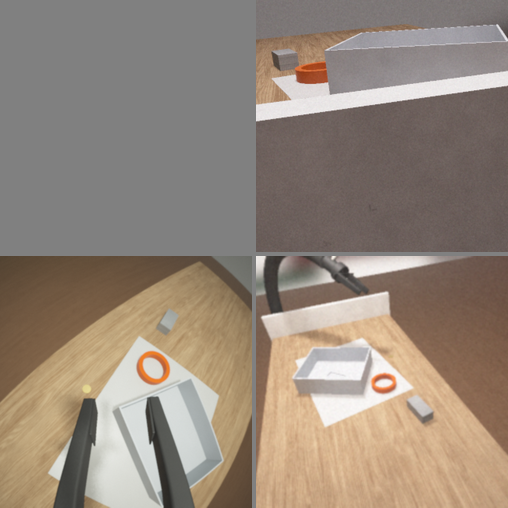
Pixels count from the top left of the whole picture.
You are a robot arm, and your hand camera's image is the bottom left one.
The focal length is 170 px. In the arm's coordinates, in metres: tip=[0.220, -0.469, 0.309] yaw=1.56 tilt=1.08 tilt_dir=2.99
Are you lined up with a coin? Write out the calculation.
Coin: at (86, 389)
Spot straight below the gripper: (92, 424)
Offset right in the image: about -0.017 m
Offset up in the image: about 0.092 m
Image right, in the arm's axes = (cos(yaw), sin(yaw)) = (cos(1.56), sin(1.56)) = (0.011, 1.000)
Image up, in the arm's axes = (-sin(yaw), cos(yaw)) = (-1.000, 0.011)
Move = offset right * image right + offset up * image up = -0.017 * (0.011, 1.000) + 0.092 * (-1.000, 0.011) = (-0.092, -0.016) m
Target = tip + move = (0.220, -0.469) + (-0.092, -0.016) = (0.128, -0.485) m
Length of the move = sqrt((-0.092)^2 + (-0.016)^2) = 0.093 m
Lined up (within 0.02 m)? 0.093 >= 0.02, so no
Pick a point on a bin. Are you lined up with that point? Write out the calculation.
Bin: at (184, 432)
Spot straight below the gripper: (92, 424)
Offset right in the image: about 0.268 m
Offset up in the image: about -0.033 m
Image right, in the arm's axes = (cos(yaw), sin(yaw)) = (cos(1.56), sin(1.56)) = (0.011, 1.000)
Image up, in the arm's axes = (-sin(yaw), cos(yaw)) = (-1.000, 0.011)
Move = offset right * image right + offset up * image up = 0.268 * (0.011, 1.000) + (-0.033) * (-1.000, 0.011) = (0.036, 0.268) m
Target = tip + move = (0.220, -0.469) + (0.036, 0.268) = (0.256, -0.201) m
Length of the move = sqrt(0.036^2 + 0.268^2) = 0.270 m
Lined up (within 0.02 m)? 0.270 >= 0.02, so no
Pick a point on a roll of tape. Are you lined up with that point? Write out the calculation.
Roll of tape: at (160, 360)
Spot straight below the gripper: (92, 424)
Offset right in the image: about 0.203 m
Offset up in the image: about 0.187 m
Image right, in the arm's axes = (cos(yaw), sin(yaw)) = (cos(1.56), sin(1.56)) = (0.011, 1.000)
Image up, in the arm's axes = (-sin(yaw), cos(yaw)) = (-1.000, 0.011)
Move = offset right * image right + offset up * image up = 0.203 * (0.011, 1.000) + 0.187 * (-1.000, 0.011) = (-0.185, 0.205) m
Target = tip + move = (0.220, -0.469) + (-0.185, 0.205) = (0.035, -0.264) m
Length of the move = sqrt((-0.185)^2 + 0.205^2) = 0.276 m
Lined up (within 0.02 m)? 0.276 >= 0.02, so no
